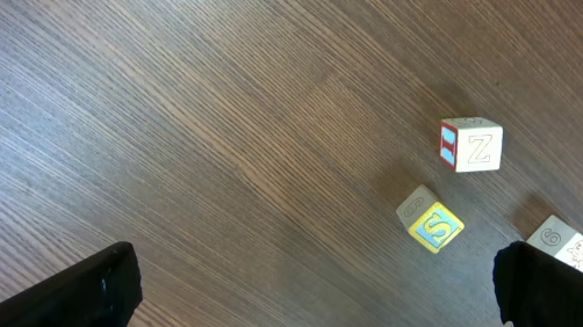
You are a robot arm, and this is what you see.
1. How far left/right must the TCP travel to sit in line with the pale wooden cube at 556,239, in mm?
Right: 172mm.
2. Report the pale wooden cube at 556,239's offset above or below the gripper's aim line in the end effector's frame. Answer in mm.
Down: 122mm.
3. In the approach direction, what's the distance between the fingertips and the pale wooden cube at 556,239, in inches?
5.6in.
